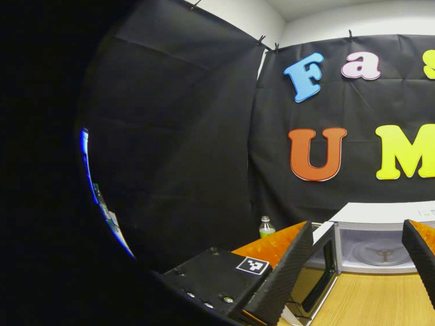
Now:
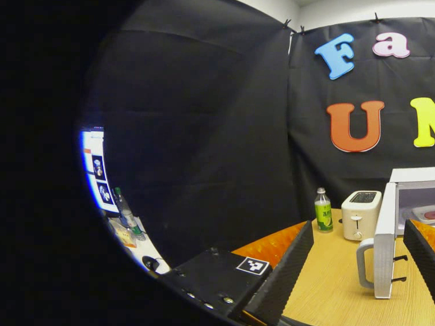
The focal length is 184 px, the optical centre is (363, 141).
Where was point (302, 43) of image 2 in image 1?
[274, 61]
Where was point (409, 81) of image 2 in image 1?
[377, 106]
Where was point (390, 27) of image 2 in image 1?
[364, 46]
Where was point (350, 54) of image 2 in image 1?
[318, 75]
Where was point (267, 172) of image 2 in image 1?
[226, 193]
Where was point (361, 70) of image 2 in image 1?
[326, 93]
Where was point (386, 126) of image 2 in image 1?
[347, 155]
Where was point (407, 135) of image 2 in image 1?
[370, 167]
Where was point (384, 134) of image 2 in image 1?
[344, 164]
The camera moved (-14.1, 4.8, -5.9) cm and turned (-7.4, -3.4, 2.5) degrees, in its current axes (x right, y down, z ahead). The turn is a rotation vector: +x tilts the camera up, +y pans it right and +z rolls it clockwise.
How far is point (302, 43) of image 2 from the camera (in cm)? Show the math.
Same point in image 1: (274, 61)
Lens distortion: too large to triangulate
Depth ≈ 100.5 cm
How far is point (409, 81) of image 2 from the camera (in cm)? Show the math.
Same point in image 1: (377, 106)
Lens distortion: too large to triangulate
Depth ≈ 91.7 cm
